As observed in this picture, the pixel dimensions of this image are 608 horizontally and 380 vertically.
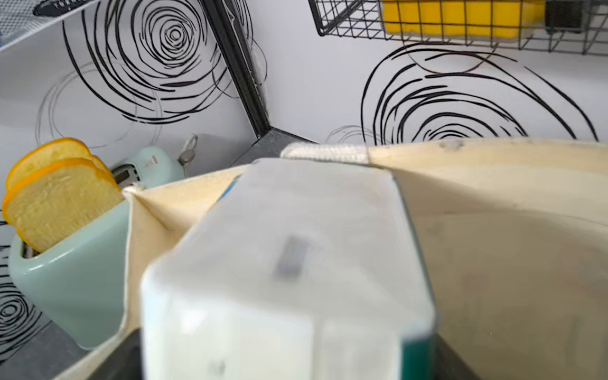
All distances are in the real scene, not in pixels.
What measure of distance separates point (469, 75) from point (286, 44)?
0.322 metres

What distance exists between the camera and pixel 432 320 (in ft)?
0.224

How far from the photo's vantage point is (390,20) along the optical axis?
8.52 inches

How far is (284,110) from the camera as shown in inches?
29.13

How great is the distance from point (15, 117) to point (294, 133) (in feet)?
1.604

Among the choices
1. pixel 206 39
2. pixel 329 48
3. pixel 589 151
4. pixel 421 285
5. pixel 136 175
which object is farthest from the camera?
pixel 206 39

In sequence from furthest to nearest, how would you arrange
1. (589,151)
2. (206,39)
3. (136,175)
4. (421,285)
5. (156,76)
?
1. (206,39)
2. (156,76)
3. (136,175)
4. (589,151)
5. (421,285)

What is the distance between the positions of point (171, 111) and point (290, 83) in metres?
0.235

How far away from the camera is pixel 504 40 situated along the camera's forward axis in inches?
7.17

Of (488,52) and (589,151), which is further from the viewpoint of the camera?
(488,52)

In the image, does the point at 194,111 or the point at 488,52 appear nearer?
the point at 488,52

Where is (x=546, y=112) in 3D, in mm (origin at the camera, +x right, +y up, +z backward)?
(259, 80, -391)

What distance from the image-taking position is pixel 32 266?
0.393 metres

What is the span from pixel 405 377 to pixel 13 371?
65.4 centimetres

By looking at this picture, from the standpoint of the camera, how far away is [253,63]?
2.354 feet

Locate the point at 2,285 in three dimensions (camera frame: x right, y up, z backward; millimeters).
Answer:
(-480, -140, -554)

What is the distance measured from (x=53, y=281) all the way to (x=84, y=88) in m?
0.292

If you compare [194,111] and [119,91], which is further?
[194,111]

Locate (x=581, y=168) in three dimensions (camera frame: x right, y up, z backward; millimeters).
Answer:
(87, 7, -118)

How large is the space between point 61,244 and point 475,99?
1.691 ft

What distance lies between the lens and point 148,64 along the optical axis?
23.38 inches

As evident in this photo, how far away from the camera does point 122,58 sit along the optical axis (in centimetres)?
56.1

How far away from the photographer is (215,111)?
0.714m
